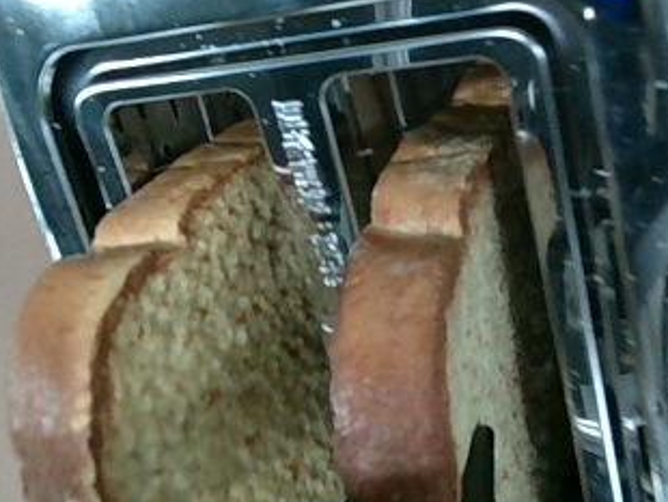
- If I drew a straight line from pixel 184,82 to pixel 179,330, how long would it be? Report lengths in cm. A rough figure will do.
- 5 centimeters.
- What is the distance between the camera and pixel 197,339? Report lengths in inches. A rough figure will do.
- 7 inches.
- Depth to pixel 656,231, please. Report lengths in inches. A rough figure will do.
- 6 inches.
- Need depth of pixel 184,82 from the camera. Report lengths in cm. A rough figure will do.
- 17 centimeters.
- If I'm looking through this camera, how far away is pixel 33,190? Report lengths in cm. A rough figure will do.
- 20 centimeters.
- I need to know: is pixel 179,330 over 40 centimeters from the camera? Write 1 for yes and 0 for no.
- 0
